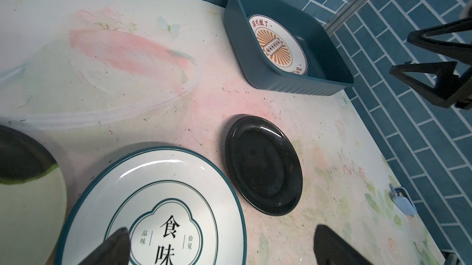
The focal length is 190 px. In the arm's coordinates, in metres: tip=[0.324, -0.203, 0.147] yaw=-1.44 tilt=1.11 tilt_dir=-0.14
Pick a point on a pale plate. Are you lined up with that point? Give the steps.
Pale plate: pixel (3, 218)
Spot straight below the gripper: (154, 246)
Offset right in the picture ~ -0.126 m
Offset up in the picture ~ 0.018 m
Picture right, in the arm's axes = (cos(yaw), sin(yaw)) = (cos(-1.44), sin(-1.44)) = (0.130, -0.991)
Picture up, in the arm's axes = (-sin(yaw), cos(yaw)) = (0.991, 0.130)
Move = offset right * picture right + offset up * picture up = -0.126 * (0.130, -0.991) + 0.018 * (0.991, 0.130) = (0.001, 0.127) m
Goal = tip + move = (0.324, -0.203) + (0.001, 0.127) = (0.325, -0.076) m
Length of the move = sqrt(0.001**2 + 0.127**2) = 0.127 m
Lined up (within 0.02 m)? 0.127 >= 0.02, so no
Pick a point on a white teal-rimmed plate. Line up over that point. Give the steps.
White teal-rimmed plate: pixel (163, 203)
Spot straight below the gripper: (154, 246)
Offset right in the picture ~ 0.002 m
Offset up in the picture ~ 0.040 m
Picture right, in the arm's axes = (cos(yaw), sin(yaw)) = (cos(-1.44), sin(-1.44)) = (0.130, -0.991)
Picture up, in the arm's axes = (-sin(yaw), cos(yaw)) = (0.991, 0.130)
Move = offset right * picture right + offset up * picture up = 0.002 * (0.130, -0.991) + 0.040 * (0.991, 0.130) = (0.040, 0.003) m
Goal = tip + move = (0.324, -0.203) + (0.040, 0.003) = (0.364, -0.200) m
Length of the move = sqrt(0.040**2 + 0.003**2) = 0.040 m
Already lined up (within 0.02 m)? 0.040 >= 0.02, so no
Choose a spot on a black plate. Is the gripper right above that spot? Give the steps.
Black plate: pixel (263, 164)
Spot straight below the gripper: (154, 246)
Offset right in the picture ~ 0.152 m
Offset up in the picture ~ 0.108 m
Picture right, in the arm's axes = (cos(yaw), sin(yaw)) = (cos(-1.44), sin(-1.44)) = (0.130, -0.991)
Picture up, in the arm's axes = (-sin(yaw), cos(yaw)) = (0.991, 0.130)
Move = offset right * picture right + offset up * picture up = 0.152 * (0.130, -0.991) + 0.108 * (0.991, 0.130) = (0.127, -0.137) m
Goal = tip + move = (0.324, -0.203) + (0.127, -0.137) = (0.451, -0.340) m
Length of the move = sqrt(0.127**2 + (-0.137)**2) = 0.187 m
Lined up (within 0.02 m)? 0.187 >= 0.02, so no
